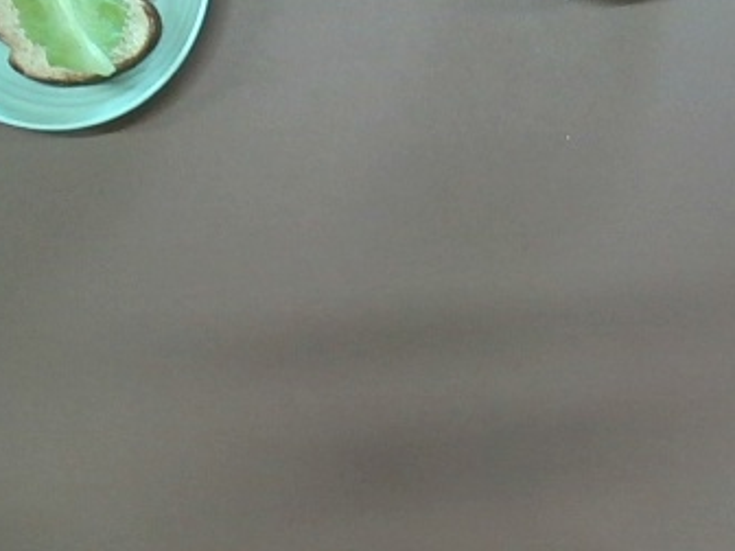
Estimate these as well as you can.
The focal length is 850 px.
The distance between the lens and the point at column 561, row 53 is twenty inches.
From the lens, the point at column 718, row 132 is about twenty inches away.
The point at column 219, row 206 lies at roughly twenty-two inches from the camera.
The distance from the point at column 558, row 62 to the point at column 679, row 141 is four inches.
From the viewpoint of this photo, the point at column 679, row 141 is twenty inches away.
